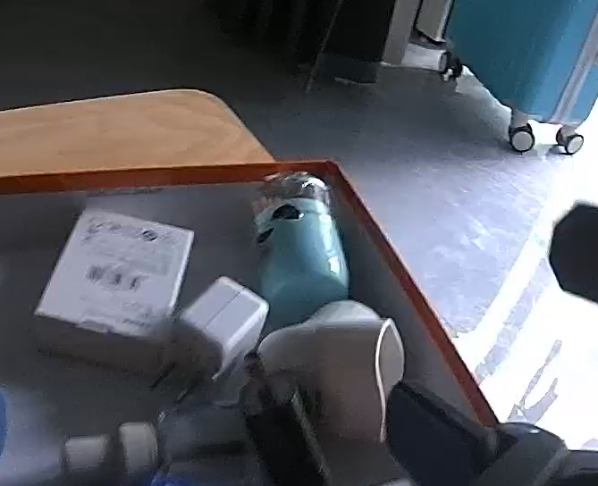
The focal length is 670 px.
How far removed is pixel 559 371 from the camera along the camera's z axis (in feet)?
3.226

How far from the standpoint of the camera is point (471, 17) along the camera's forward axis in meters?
1.310

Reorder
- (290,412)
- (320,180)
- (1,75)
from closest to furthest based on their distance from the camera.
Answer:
(290,412) < (320,180) < (1,75)

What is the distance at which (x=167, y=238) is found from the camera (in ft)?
0.941

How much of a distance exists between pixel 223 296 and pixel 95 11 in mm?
1193

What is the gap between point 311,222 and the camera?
298 mm

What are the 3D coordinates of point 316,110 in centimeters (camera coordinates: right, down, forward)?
(3.5, -23.6, 119.8)

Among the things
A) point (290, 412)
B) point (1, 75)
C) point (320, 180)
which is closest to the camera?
point (290, 412)

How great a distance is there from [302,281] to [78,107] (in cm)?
21.7

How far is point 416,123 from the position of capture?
126.1 centimetres

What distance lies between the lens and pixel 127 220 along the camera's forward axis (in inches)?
11.43

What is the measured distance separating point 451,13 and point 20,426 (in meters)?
1.349

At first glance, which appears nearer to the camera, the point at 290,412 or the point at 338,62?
the point at 290,412

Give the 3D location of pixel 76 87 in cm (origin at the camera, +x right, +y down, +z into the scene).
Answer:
(-36.1, -25.8, 105.2)

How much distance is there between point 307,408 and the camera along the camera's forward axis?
0.236 meters

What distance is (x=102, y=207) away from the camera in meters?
0.296

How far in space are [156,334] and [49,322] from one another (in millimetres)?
42

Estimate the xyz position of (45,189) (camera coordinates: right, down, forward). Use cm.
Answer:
(-11.1, -2.4, 28.2)

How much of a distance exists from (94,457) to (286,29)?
1.120 meters

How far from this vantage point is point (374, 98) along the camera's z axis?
4.209ft

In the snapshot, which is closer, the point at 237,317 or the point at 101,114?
the point at 237,317

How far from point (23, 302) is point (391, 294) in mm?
157

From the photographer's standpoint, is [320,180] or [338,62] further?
[338,62]
